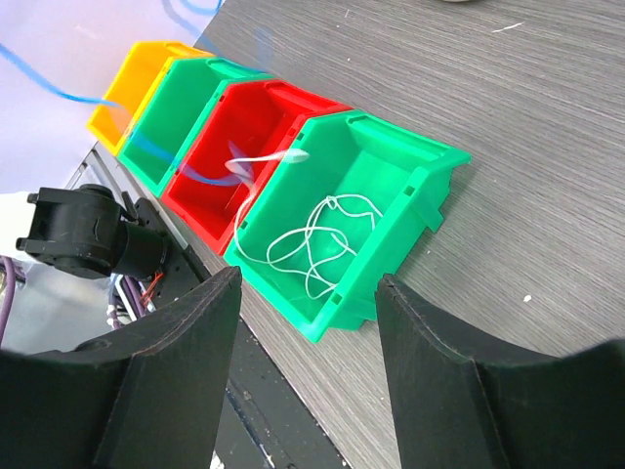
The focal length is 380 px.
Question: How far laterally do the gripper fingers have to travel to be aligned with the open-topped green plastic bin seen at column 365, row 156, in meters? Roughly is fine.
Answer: 0.05m right to line up with the open-topped green plastic bin seen at column 365, row 156.

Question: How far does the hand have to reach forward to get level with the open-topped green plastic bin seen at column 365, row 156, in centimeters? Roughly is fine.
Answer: 21cm forward.

